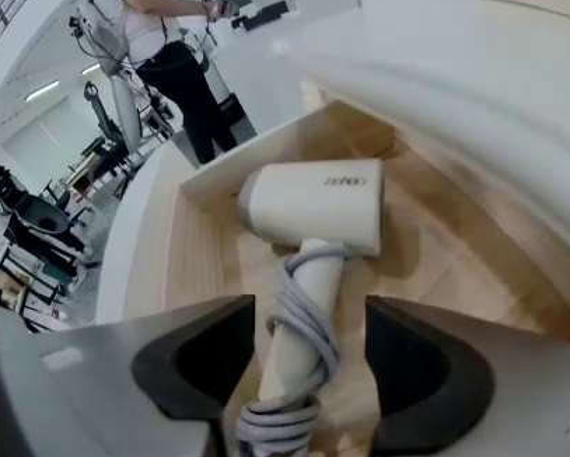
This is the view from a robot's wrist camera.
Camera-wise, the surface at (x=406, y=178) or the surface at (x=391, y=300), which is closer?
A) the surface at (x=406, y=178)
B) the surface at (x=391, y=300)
B)
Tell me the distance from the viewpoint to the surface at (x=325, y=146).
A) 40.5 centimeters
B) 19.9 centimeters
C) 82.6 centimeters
B)
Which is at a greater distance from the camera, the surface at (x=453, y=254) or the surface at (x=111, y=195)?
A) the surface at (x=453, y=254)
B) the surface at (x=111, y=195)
B)
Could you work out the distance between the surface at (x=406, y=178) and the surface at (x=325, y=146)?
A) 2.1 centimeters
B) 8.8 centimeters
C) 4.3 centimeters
B)
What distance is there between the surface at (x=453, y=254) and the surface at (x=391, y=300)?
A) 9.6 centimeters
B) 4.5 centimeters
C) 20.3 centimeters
A)
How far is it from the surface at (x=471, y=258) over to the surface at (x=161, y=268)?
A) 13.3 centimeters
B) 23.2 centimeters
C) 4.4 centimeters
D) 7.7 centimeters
B)
